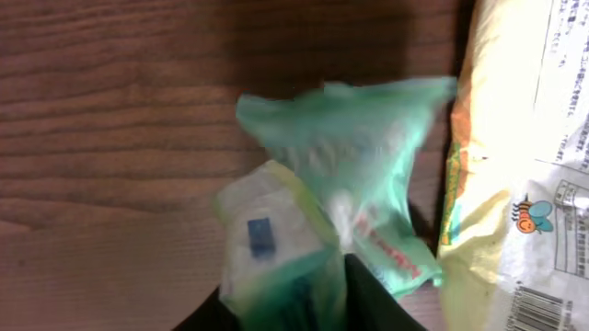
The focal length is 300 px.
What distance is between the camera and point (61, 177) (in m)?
0.167

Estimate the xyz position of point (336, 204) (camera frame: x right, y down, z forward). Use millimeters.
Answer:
(16, 15, 120)

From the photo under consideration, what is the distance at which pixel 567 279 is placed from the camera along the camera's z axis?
11.7cm

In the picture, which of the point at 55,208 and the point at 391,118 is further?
the point at 55,208

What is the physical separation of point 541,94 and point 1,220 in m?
0.286

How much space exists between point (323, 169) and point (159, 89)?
9.2cm

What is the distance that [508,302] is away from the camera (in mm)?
125

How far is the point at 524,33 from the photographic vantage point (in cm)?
11.2

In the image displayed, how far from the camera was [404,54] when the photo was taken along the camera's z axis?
13.7 cm

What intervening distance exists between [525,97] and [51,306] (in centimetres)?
29.1

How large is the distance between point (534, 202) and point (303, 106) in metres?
0.109

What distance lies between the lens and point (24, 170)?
16.6 cm

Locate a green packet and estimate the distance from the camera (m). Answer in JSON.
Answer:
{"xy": [369, 146], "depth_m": 0.125}

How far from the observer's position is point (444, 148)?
0.149 m

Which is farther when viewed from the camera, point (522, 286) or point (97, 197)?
point (97, 197)

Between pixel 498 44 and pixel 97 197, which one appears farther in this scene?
pixel 97 197

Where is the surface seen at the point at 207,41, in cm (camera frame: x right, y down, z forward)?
(-4.2, -5.9, 14.1)

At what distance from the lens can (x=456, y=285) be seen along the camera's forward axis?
0.456 feet
